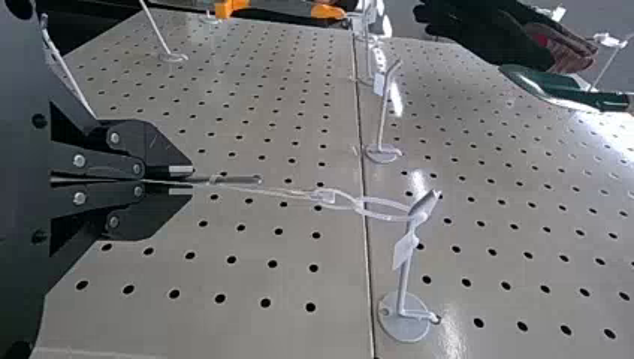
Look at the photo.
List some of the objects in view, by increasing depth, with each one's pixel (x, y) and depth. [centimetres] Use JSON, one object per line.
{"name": "white metal peg hook", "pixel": [404, 316], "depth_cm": 20.2}
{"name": "white metal peg hook", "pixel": [380, 151], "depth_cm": 33.1}
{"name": "white metal peg hook", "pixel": [166, 56], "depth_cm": 46.3}
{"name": "white metal peg hook", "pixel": [207, 18], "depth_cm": 60.0}

